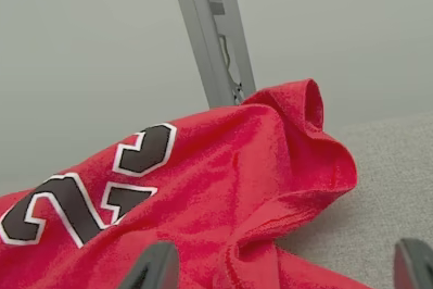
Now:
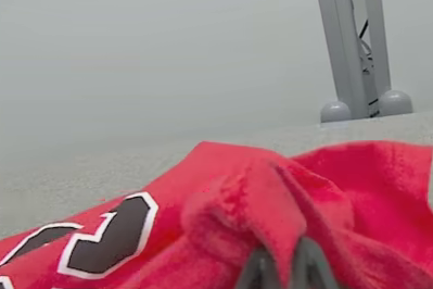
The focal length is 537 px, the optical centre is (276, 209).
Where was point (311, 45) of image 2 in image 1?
[190, 89]
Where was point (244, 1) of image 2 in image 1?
[127, 52]
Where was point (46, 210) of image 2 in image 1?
out of view
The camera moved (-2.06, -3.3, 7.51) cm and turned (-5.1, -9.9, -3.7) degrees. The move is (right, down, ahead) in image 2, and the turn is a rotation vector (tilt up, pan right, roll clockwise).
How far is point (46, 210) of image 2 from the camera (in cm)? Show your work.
Match in image 1: out of view, so can't triangulate
Estimated depth ≈ 35.4 cm
